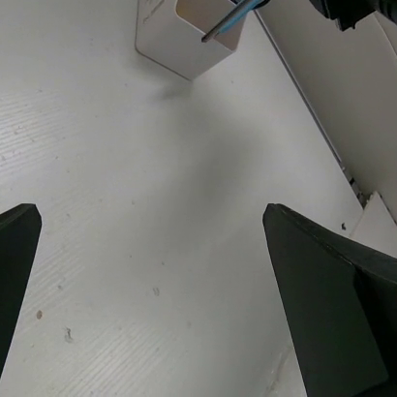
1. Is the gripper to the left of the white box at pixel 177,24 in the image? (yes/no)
yes
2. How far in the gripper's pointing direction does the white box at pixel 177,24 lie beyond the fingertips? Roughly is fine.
28 centimeters
